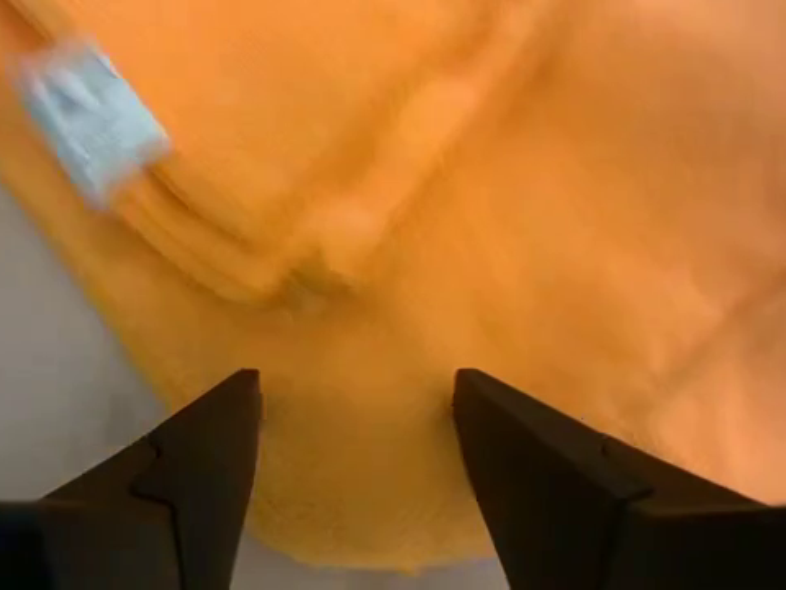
Camera frame vertical offset sign from the tool axis for the orange towel near (x=605, y=264)	up
tool tip to the orange towel near (x=605, y=264) along axis	0.019m
the orange towel near (x=605, y=264) left or right of hand	right
